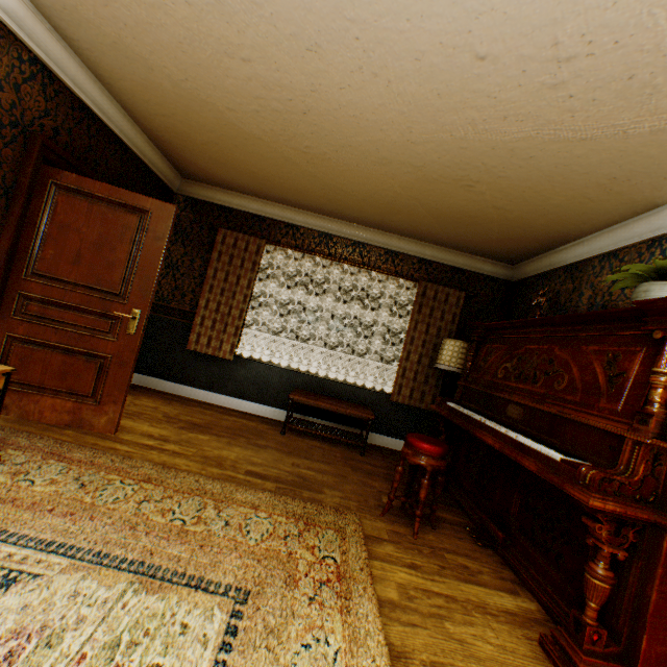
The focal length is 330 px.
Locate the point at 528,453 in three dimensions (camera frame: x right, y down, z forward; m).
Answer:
(1.32, 0.81, 2.25)

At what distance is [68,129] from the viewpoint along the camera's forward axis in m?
3.12

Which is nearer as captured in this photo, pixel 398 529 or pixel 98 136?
pixel 398 529

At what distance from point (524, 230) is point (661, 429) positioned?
286cm

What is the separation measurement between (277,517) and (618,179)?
3762 mm

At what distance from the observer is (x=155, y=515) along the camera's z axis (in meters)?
2.08

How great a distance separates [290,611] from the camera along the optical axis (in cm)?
161

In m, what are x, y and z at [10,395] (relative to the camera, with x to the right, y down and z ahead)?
(-2.88, 0.55, 2.98)

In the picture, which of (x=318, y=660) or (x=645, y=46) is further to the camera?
(x=645, y=46)

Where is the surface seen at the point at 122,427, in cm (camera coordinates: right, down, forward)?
(-212, 95, 335)

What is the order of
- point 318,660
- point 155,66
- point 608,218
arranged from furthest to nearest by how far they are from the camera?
point 608,218, point 155,66, point 318,660

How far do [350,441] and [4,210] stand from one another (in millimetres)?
4208

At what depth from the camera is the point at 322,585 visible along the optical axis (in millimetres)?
1840

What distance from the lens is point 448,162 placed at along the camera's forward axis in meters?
3.04

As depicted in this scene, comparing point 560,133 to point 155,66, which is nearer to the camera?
point 560,133

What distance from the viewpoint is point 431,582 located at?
2.17 metres

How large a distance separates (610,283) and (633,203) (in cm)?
79

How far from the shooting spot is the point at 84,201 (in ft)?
10.0

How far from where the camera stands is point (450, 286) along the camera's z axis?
17.3 ft

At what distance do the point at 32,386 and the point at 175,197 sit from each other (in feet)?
11.1

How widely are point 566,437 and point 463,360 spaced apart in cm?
220

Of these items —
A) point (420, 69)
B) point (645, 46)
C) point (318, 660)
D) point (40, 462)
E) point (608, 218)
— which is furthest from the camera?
point (608, 218)

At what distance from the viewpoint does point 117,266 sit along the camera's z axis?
312 cm
